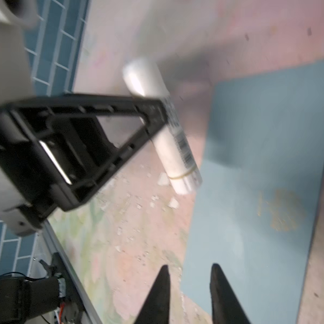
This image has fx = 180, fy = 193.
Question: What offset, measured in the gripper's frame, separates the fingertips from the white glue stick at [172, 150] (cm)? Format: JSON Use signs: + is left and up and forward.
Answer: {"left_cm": 1, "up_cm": 4, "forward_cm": 6}

